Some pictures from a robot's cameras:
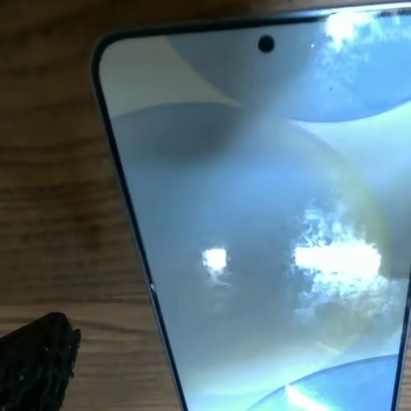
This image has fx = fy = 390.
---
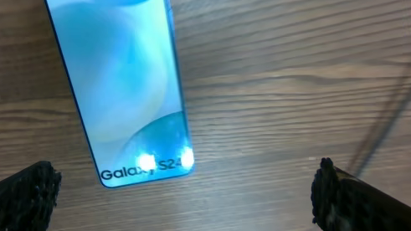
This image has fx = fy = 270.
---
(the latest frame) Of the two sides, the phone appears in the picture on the left.
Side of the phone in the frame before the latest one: right.
